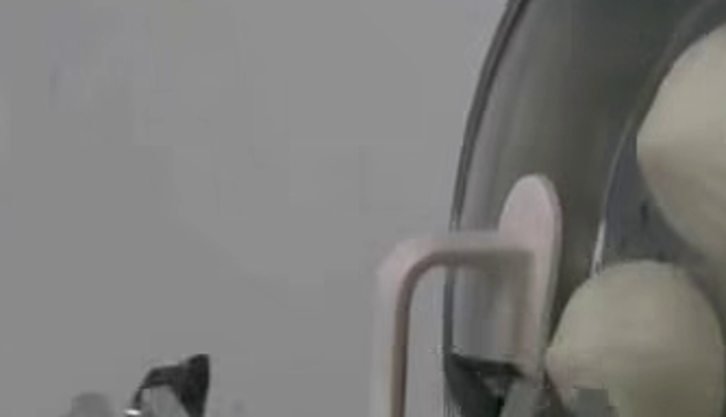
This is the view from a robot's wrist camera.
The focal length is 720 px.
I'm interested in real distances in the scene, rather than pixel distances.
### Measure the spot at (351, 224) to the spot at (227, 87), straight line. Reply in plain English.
The spot at (351, 224) and the spot at (227, 87) sit about 5.2 in from each other.

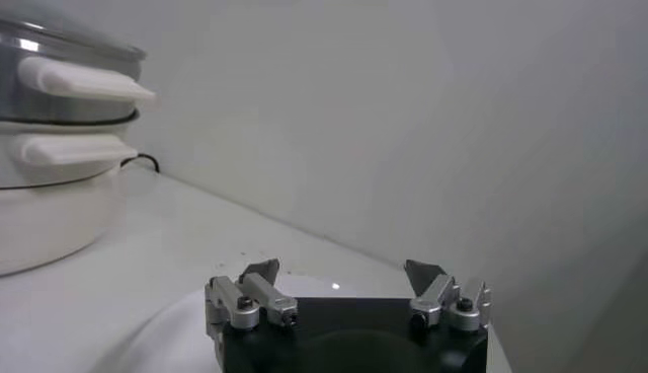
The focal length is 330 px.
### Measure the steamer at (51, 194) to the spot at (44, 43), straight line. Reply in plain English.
The steamer at (51, 194) and the spot at (44, 43) sit about 4.9 in from each other.

